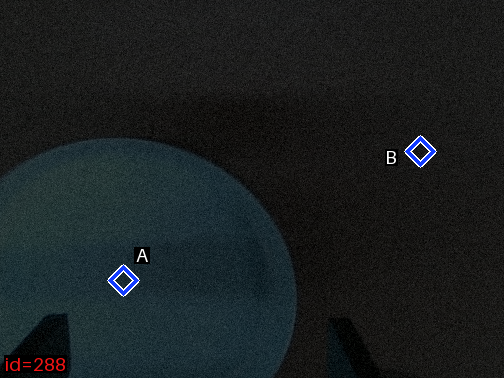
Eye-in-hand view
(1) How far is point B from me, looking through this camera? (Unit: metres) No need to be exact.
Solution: 0.24 m.
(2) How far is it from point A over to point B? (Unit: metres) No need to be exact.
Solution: 0.18 m.
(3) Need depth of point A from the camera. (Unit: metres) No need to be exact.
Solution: 0.25 m.
